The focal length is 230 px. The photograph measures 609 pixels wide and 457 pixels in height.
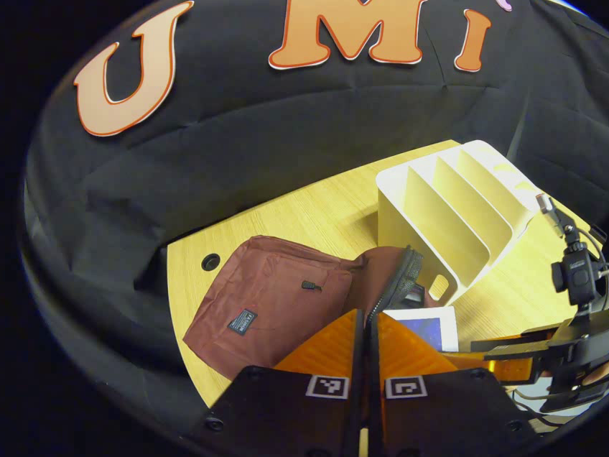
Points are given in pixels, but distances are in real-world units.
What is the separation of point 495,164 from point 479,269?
1.003 ft

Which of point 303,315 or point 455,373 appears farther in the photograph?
point 303,315

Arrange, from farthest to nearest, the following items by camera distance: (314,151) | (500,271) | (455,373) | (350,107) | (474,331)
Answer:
(314,151), (350,107), (500,271), (474,331), (455,373)

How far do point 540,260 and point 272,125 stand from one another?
0.72 metres

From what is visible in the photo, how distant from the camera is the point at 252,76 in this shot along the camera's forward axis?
13.18 inches

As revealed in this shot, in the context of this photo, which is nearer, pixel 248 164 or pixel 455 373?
pixel 455 373

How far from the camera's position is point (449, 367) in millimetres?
64

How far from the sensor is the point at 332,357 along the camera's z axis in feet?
0.28

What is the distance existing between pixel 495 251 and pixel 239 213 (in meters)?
0.67

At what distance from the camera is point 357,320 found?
0.396 feet

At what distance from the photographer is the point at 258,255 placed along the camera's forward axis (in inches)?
15.79

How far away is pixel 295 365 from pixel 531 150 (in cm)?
149.1

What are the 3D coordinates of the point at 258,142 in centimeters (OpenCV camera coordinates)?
(-11.0, -21.2, 47.5)

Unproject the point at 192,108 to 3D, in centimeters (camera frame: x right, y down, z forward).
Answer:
(-22.9, -24.6, 34.3)

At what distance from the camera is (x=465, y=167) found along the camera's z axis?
1.359 ft

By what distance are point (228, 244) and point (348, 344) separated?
55.4 cm

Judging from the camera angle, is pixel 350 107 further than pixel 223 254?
No

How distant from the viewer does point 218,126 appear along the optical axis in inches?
15.86

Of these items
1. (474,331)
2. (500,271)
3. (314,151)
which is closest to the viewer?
(474,331)

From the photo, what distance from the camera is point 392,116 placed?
1.758 ft

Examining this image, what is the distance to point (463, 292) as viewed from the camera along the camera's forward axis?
345 mm

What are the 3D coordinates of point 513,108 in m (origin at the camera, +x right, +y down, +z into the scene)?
(0.966, -0.688, 0.618)

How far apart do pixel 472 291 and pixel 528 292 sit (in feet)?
0.47
